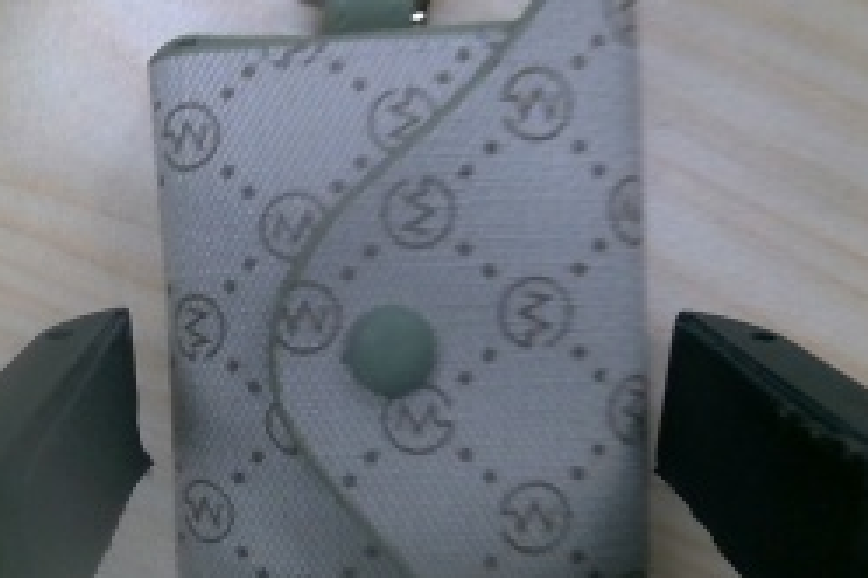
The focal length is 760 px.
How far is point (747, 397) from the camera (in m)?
0.075
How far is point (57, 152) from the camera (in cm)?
11.6
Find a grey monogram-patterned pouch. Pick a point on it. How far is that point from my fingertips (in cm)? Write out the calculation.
Where the fingertips would meet: pixel (390, 366), depth: about 11.2 cm
Grey monogram-patterned pouch: pixel (400, 183), depth: about 8.6 cm
Ahead = object depth - fingertip depth = 8.6 - 11.2 = -2.6 cm
Right of the fingertips: about -0.1 cm
Down from the fingertips: about -2.2 cm
Total distance = sqrt(ahead^2 + right^2 + down^2) = sqrt((-2.6)^2 + (-0.1)^2 + (-2.2)^2) = 3.4 cm
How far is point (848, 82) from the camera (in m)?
0.107
